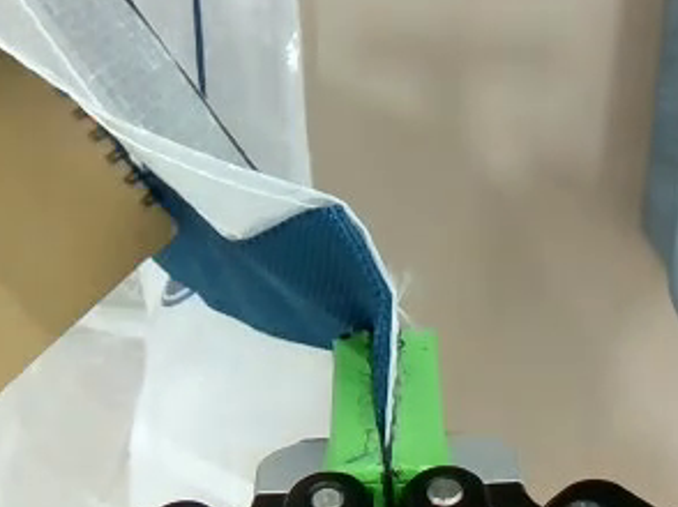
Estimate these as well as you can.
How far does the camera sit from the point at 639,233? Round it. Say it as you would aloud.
Thirty-four centimetres

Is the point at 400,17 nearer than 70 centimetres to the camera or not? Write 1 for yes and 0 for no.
1

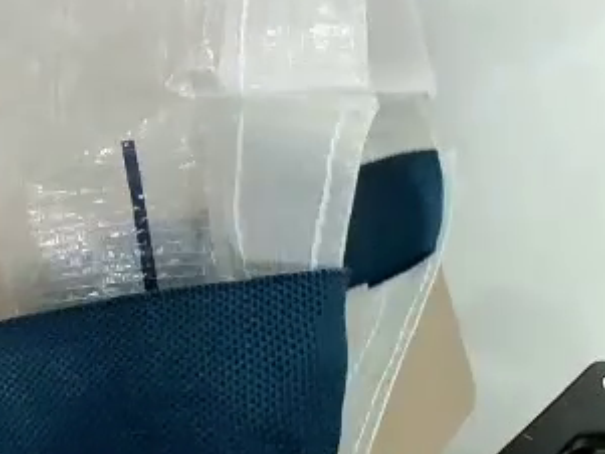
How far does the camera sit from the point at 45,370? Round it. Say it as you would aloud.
Thirteen centimetres

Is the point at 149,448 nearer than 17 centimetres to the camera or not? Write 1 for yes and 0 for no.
1

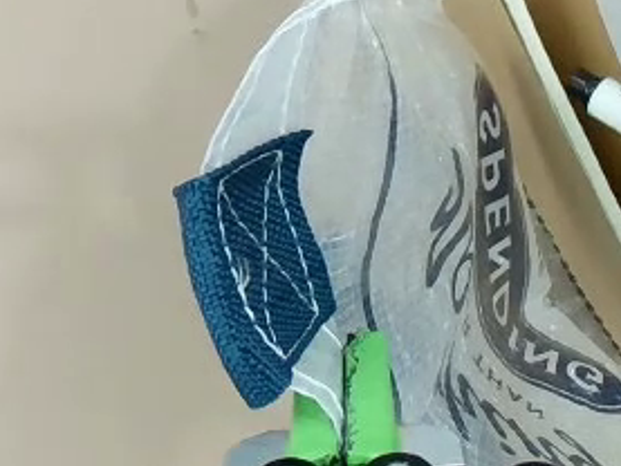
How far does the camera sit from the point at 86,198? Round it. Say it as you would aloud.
Thirty-seven centimetres

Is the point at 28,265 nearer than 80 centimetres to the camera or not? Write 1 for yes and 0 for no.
1

